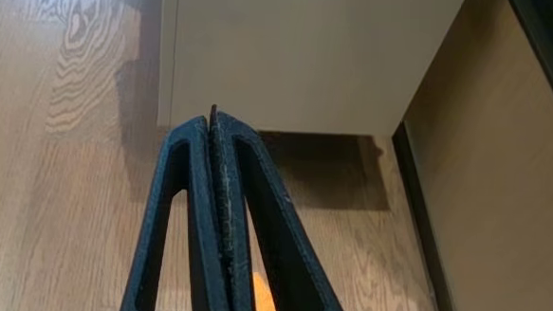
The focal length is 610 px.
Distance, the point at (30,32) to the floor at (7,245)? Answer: around 49.8 cm
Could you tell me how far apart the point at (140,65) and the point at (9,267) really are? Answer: around 48.7 cm
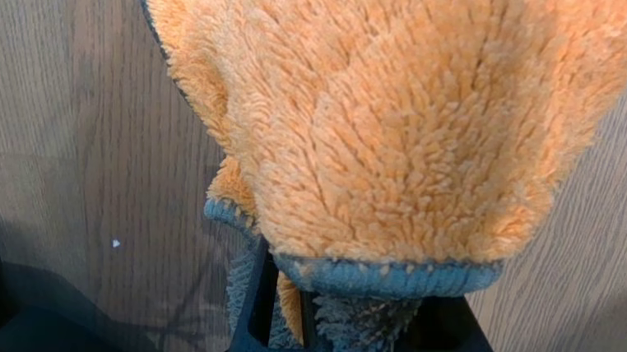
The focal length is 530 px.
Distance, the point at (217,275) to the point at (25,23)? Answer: around 27.4 cm
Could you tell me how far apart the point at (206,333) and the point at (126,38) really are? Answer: around 29.7 cm
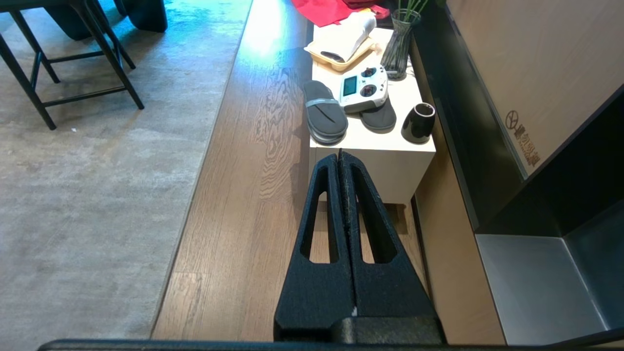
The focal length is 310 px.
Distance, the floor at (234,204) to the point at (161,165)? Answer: around 39.5 cm
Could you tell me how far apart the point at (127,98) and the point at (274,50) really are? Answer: around 87.5 cm
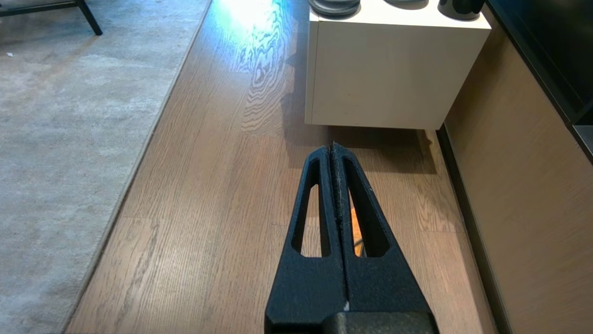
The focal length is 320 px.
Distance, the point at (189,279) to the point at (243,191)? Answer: around 26.2 cm
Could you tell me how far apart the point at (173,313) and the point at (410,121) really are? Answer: around 75.0 cm
